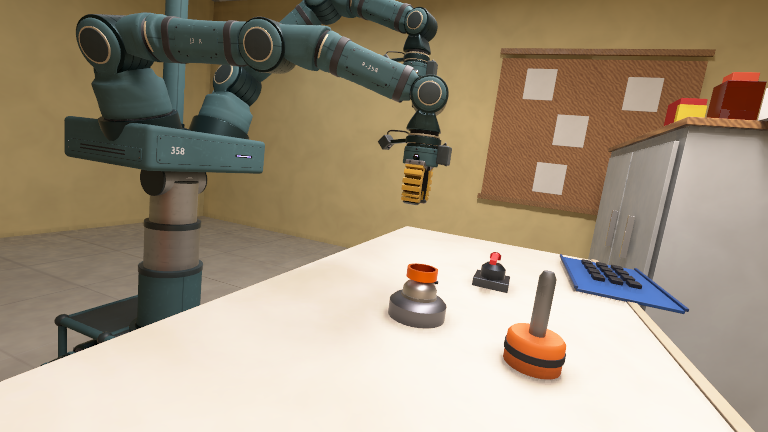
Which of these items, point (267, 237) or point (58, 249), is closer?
point (58, 249)

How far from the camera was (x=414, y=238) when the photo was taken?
153.9 centimetres

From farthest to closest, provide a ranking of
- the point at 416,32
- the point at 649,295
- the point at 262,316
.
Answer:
1. the point at 649,295
2. the point at 416,32
3. the point at 262,316

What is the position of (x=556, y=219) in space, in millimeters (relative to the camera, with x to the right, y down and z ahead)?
(1665, 34, 3496)

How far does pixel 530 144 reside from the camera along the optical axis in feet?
11.338

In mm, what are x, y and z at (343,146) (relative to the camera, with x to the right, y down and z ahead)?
(-475, -815, 4247)

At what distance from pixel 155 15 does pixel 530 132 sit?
130.24 inches

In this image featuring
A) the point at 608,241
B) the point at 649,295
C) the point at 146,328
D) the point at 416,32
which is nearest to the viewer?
the point at 146,328

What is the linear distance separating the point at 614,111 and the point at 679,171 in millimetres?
2016

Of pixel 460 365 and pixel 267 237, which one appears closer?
pixel 460 365

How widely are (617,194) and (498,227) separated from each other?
1478 millimetres

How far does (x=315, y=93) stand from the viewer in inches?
169.97

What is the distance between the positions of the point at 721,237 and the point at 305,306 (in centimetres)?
169.5

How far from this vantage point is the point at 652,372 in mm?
625

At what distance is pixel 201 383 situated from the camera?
1.482ft

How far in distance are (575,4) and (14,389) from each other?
4163 millimetres

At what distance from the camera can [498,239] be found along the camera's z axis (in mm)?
3708

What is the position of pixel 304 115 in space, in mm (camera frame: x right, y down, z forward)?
(-965, -1220, 4398)

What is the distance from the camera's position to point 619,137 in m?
3.192

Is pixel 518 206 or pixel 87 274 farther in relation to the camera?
pixel 518 206

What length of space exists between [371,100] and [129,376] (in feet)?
12.870

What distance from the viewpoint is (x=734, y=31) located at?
2.905 meters

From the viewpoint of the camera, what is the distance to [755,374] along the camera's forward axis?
146.4 centimetres
